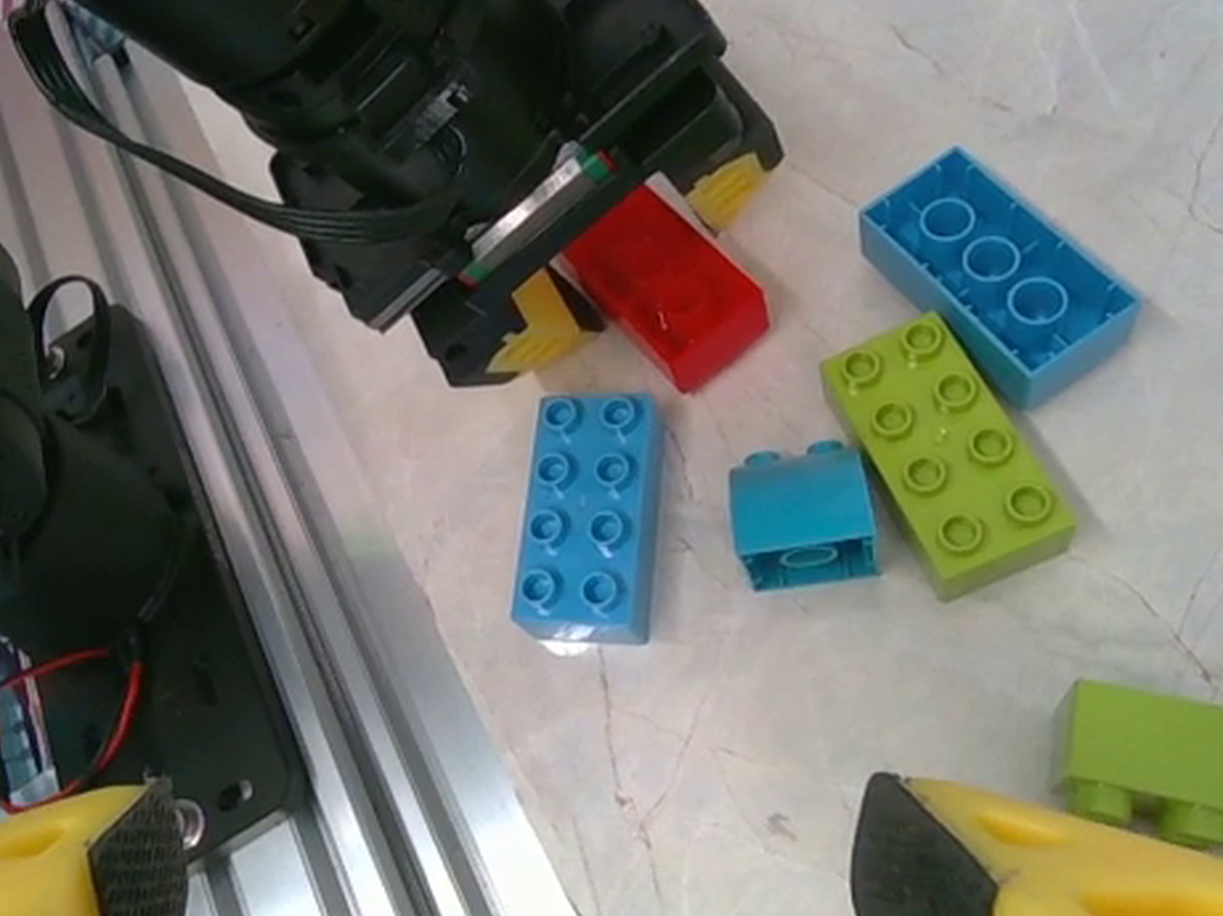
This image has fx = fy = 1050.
Which side of the blue eight-stud lego @ (587, 519), left or right in the camera view, faces away from the small blue lego @ (807, 524)?
=> left
Would a robot that believes the small blue lego @ (807, 524) is further left than the blue eight-stud lego @ (587, 519) in this view be mistaken?
=> yes
